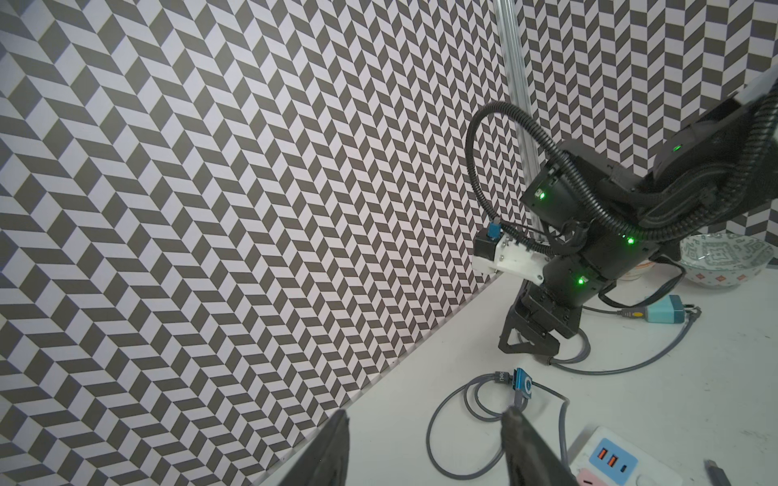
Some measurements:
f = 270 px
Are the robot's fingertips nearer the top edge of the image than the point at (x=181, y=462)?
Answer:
Yes.
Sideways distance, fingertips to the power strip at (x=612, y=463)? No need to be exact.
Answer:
For the power strip at (x=612, y=463): 22 centimeters to the right.
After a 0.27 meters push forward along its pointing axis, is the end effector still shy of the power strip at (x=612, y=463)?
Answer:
No.
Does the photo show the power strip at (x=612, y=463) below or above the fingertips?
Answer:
The power strip at (x=612, y=463) appears below the fingertips in the photo.
